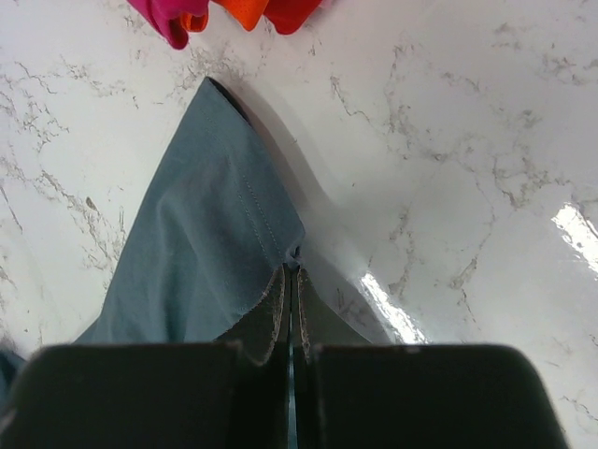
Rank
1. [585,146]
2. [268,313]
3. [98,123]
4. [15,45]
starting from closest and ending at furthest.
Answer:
[268,313] < [585,146] < [98,123] < [15,45]

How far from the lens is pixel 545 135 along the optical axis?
13.3cm

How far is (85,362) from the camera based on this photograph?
0.108ft

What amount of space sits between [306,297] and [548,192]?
10.1cm

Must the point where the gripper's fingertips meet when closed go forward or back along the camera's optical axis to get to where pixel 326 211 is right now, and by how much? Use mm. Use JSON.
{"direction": "forward", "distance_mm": 33}

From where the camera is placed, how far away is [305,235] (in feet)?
0.608

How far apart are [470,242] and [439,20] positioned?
91 mm

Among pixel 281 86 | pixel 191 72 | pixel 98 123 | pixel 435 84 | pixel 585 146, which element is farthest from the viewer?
pixel 98 123

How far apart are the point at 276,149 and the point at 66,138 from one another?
0.201 m

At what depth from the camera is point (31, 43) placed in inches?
11.76

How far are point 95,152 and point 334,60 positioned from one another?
0.647ft

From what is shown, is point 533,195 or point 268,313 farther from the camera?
point 533,195

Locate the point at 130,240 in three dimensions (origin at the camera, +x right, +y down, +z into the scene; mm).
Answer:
(-113, 10, 245)

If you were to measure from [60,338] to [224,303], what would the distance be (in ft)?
0.746

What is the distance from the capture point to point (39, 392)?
0.031 metres

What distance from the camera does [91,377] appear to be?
0.032 meters

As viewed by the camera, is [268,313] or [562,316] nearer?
[268,313]

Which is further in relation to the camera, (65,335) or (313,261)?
(65,335)

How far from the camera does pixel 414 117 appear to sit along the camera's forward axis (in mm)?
156

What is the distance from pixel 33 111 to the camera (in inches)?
12.20

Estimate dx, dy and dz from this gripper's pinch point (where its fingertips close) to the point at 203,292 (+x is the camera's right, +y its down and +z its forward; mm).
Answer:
(-55, 20, 73)

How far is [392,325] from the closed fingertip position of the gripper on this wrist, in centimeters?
5.8

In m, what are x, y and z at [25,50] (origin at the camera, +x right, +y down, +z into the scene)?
(-0.229, -0.148, 0.304)

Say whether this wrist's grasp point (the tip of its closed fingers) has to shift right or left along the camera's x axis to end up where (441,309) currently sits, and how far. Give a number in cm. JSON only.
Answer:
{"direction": "right", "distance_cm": 6.5}

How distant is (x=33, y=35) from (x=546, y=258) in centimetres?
38.7

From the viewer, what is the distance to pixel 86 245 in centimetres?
29.2

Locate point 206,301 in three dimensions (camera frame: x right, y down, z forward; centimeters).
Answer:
(-5.5, 4.6, 22.1)
